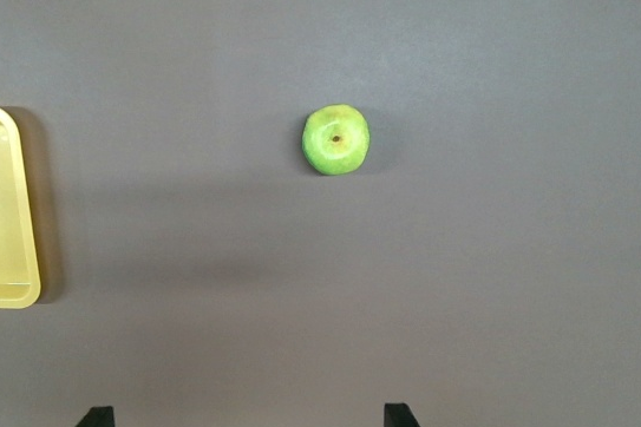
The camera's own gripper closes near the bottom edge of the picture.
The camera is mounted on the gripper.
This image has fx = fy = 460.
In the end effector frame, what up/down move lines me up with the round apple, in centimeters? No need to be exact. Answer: 14 cm up
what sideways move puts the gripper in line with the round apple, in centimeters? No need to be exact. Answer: 7 cm to the right
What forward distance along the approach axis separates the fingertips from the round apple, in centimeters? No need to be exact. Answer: around 34 cm
